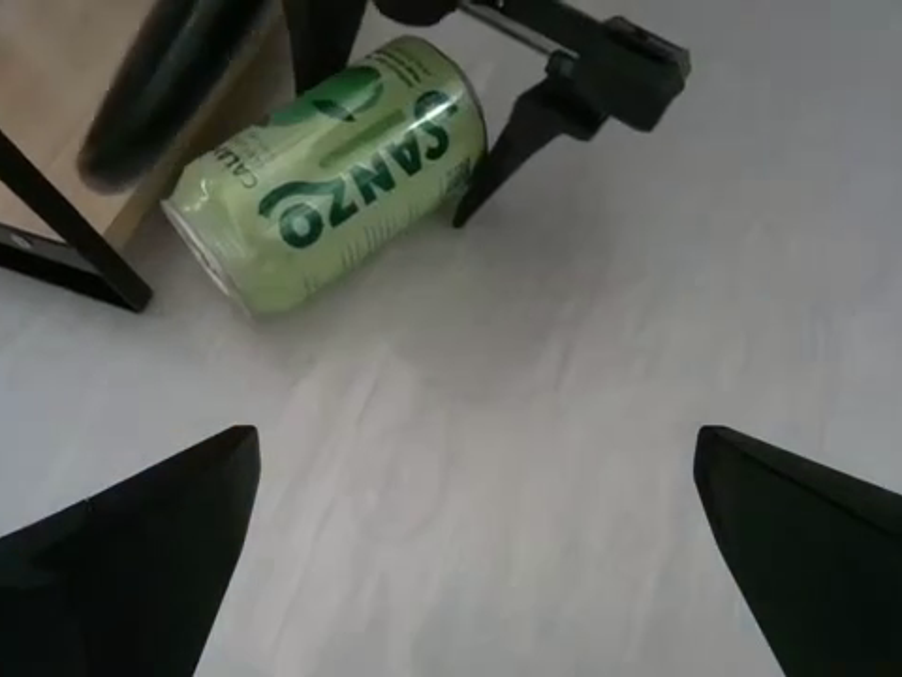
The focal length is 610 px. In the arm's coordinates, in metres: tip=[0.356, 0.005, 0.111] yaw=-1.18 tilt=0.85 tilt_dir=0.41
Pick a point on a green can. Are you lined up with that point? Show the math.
Green can: at (290, 204)
Going straight down, the gripper lands at: (455, 559)
Error right in the image ≈ -0.056 m
Error up in the image ≈ 0.111 m
Image right, in the arm's axes = (cos(yaw), sin(yaw)) = (cos(-1.18), sin(-1.18)) = (0.381, -0.925)
Image up, in the arm's axes = (-sin(yaw), cos(yaw)) = (0.925, 0.381)
Move = error right × image right + error up × image up = -0.056 × (0.381, -0.925) + 0.111 × (0.925, 0.381) = (0.081, 0.094) m
New position = tip + move = (0.356, 0.005) + (0.081, 0.094) = (0.437, 0.099) m
Length of the move = √(0.081² + 0.094²) = 0.124 m
Lined up (within 0.02 m)? 0.124 ≥ 0.02, so no
